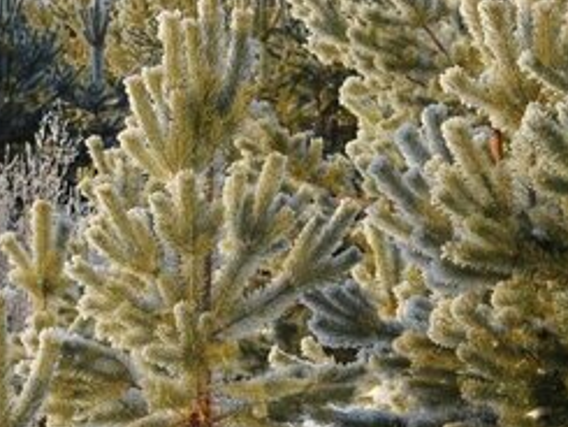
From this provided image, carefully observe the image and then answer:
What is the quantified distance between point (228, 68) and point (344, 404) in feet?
6.61

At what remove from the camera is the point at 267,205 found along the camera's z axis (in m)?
9.62

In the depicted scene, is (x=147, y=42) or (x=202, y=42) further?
(x=147, y=42)

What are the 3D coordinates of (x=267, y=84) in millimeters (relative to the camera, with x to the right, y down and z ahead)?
(-242, -1922, 26822)

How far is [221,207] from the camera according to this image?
945cm

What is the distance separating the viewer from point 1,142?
101 ft

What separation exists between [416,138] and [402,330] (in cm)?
109

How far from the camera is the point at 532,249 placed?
9.27 metres

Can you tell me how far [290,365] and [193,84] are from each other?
168 cm

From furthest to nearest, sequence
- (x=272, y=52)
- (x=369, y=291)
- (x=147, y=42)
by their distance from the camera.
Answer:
(x=147, y=42)
(x=272, y=52)
(x=369, y=291)

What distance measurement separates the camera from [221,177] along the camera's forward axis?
32.9 feet

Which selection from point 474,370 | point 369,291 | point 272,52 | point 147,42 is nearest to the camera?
point 474,370

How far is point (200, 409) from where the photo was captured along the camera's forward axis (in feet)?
32.0

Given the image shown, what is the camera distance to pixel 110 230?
380 inches

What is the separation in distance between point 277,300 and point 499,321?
124 cm

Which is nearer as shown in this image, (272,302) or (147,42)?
(272,302)

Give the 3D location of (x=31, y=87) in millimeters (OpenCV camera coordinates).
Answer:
(-4416, -2207, 31187)

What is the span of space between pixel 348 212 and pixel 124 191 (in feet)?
4.62

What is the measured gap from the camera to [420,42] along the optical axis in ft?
43.2

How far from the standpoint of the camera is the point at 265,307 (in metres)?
9.70

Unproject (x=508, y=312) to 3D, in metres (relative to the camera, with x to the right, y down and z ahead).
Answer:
(1.13, 0.49, 9.14)

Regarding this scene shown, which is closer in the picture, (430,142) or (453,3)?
(430,142)

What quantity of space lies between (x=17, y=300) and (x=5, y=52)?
29.4 feet
